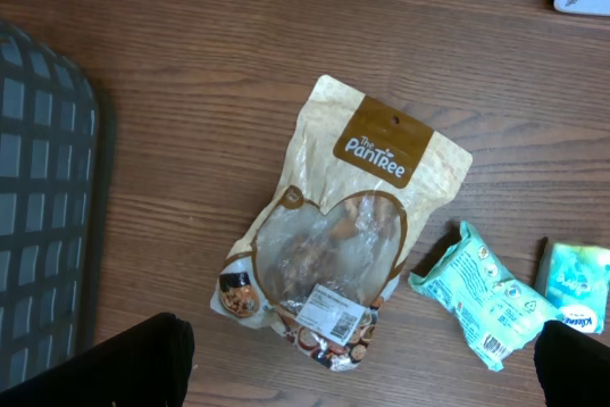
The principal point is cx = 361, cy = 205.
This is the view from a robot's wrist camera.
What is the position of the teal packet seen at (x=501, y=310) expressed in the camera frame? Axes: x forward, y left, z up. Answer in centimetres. [31.0, -11.9, -8.9]
